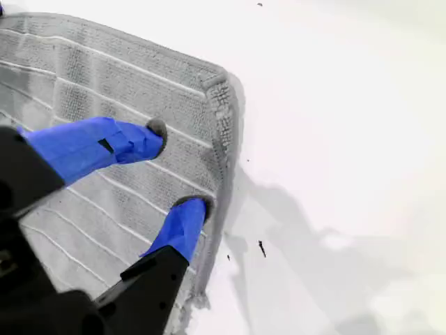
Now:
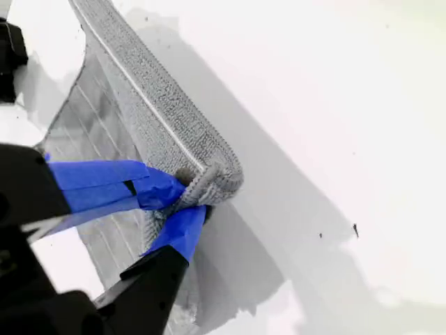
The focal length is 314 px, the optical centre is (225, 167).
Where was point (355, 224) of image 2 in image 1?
[261, 244]
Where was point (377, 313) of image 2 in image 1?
out of view
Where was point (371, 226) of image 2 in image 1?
[278, 246]
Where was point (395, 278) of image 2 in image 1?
[310, 304]
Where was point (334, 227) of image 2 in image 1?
[241, 250]
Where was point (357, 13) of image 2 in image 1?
out of view
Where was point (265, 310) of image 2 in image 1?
out of view
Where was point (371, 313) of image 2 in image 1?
out of view
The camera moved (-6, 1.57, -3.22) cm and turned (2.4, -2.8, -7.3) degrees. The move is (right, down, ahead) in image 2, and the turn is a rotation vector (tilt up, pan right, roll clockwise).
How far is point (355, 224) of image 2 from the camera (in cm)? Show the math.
In image 1: (261, 244)
Lens distortion: small
Corrected for the turn = (261, 244) rotated by (-2.4, 2.8, 7.3) degrees = (266, 264)
Shift in x = 266 - 355 = -89 px
Pixels from centre = 266 - 225 = 41 px
Depth = (focal length · move right - pixels from centre · move ahead) / shift = (314 · (-6) - 41 · (-3.22)) / (-89) = (-1884 - (-132.02)) / (-89) = -1751.98 / (-89) = 19.7 cm
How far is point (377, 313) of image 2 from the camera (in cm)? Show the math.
In image 1: out of view, so can't triangulate
Depth ≈ 19.1 cm
